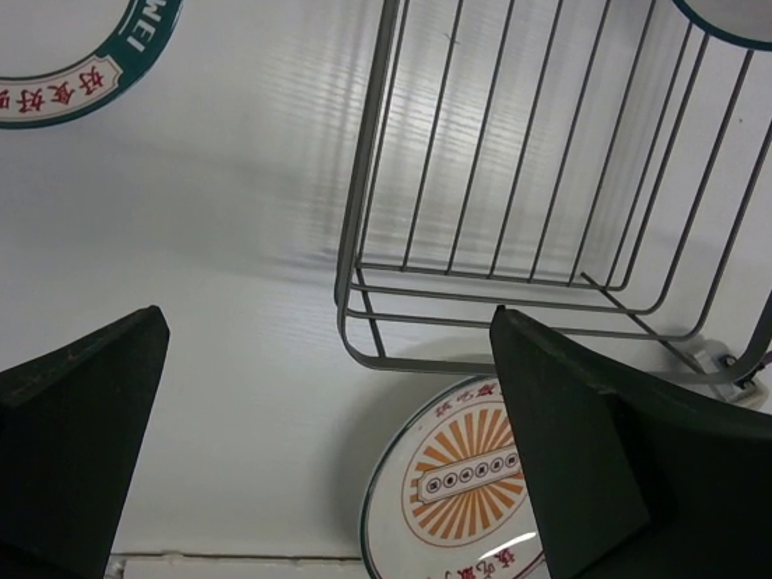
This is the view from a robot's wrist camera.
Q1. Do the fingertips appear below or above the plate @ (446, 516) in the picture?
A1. above

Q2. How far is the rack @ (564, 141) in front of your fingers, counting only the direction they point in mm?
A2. 201

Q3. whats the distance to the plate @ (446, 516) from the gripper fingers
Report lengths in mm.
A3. 357

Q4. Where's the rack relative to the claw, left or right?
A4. right

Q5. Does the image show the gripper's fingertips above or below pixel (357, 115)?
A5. below

